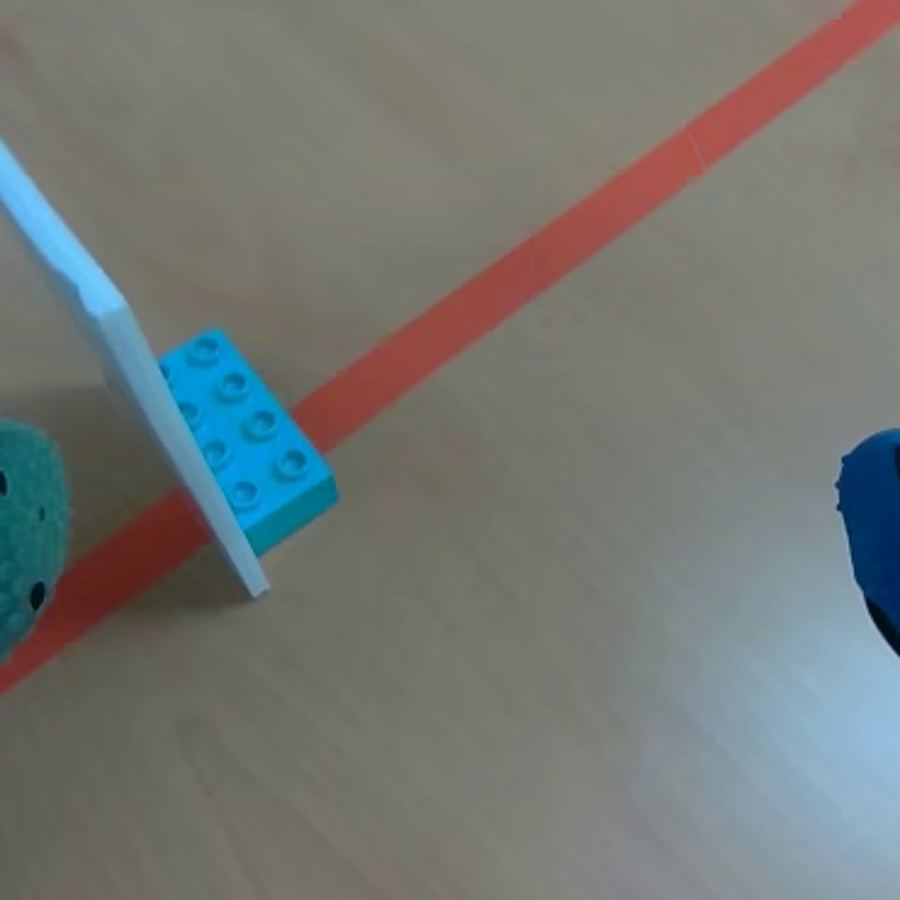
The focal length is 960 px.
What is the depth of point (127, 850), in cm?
24.8
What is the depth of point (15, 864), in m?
0.246
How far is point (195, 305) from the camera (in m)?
0.322
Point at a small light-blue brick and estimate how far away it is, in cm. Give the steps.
Position in the image: (251, 426)
Endpoints: (199, 336), (300, 527)
Apparent size = sqrt((300 - 199)^2 + (527 - 336)^2) = 216 px
True size: about 6.7 cm
Distance = focal length * true size / apparent size = 960 * 6.7 / 216 = 29.8 cm
